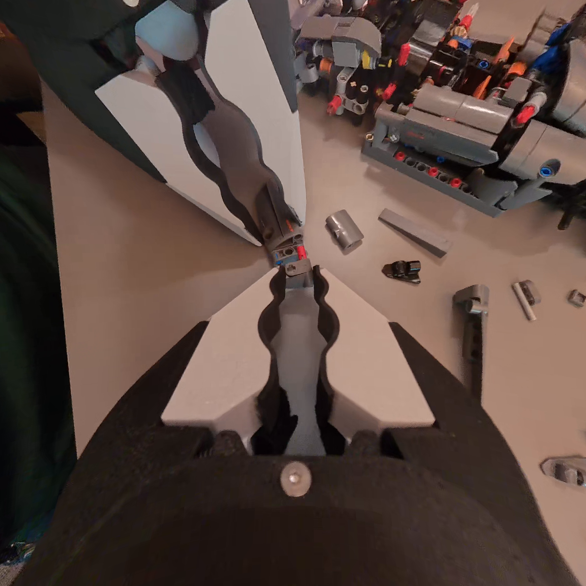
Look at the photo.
Question: The black connector at (402, 270) and the curved grey panel at (344, 229): distance? A rough figure will do. Write numbers in words.
Answer: Four centimetres.

Question: Check whether the distance from the camera to the small grey connector at (296, 269) is below 30 centimetres. Return a boolean.
Answer: True

Question: quick q: pixel (281, 7) farther from cam than the grey wedge at (414, 231)? Return a boolean.
Answer: False

Question: How far off is pixel (500, 224) from whoever took this picture? A rough figure will do. Write numbers in words.
Answer: Seventeen centimetres.

Question: Camera distance of the curved grey panel at (344, 229)? A rough figure will do. Write numbers in words.
Answer: Seventeen centimetres.

Question: Tell me the distance between the camera and the black connector at (402, 270). A rough figure will do. Write numbers in words.
Answer: Sixteen centimetres.

Question: In three-dimensional space, how far apart are the grey wedge at (414, 231) and the small grey connector at (296, 269)? A rough figure will do. Write numbers in words.
Answer: Eight centimetres.

Question: Distance of pixel (581, 400) from the lens? A rough figure will do. Write numbers in words.
Answer: Fifteen centimetres.

